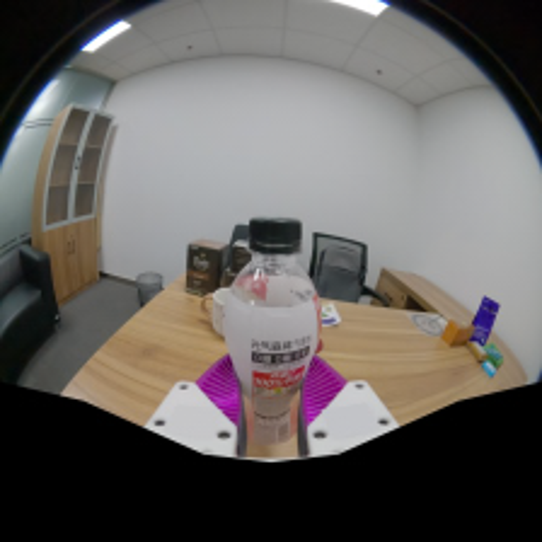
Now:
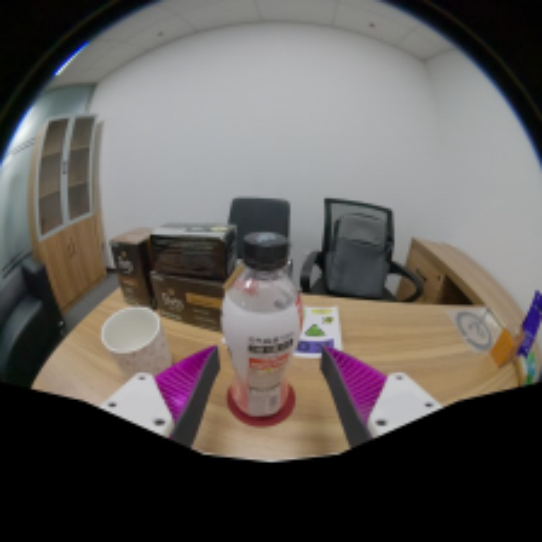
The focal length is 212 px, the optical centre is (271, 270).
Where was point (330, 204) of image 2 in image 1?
[316, 237]
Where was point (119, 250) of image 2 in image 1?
[198, 252]
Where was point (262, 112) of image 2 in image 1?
[267, 151]
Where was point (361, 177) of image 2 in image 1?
[343, 216]
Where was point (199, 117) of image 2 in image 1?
[212, 145]
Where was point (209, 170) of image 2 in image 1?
[214, 196]
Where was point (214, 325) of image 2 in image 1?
hidden
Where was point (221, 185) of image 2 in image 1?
[223, 211]
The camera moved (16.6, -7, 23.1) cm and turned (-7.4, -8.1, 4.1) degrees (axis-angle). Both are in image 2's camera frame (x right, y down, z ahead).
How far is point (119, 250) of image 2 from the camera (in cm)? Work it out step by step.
In image 1: (198, 252)
Lens distortion: too large to triangulate
Depth by eye ≈ 32.7 cm
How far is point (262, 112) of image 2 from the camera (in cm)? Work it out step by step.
In image 1: (267, 151)
Lens distortion: too large to triangulate
Depth by eye ≈ 118.8 cm
